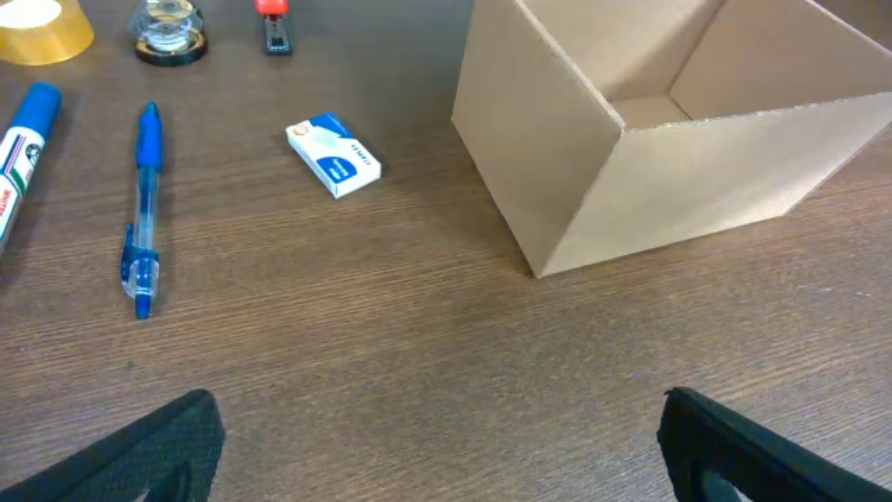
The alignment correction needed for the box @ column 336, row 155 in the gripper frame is 2.4 inches left and 0.4 inches up.
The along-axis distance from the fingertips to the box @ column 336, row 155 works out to 7.1 inches.
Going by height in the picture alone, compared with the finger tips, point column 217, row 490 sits lower.
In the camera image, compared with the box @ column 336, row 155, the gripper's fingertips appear lower.
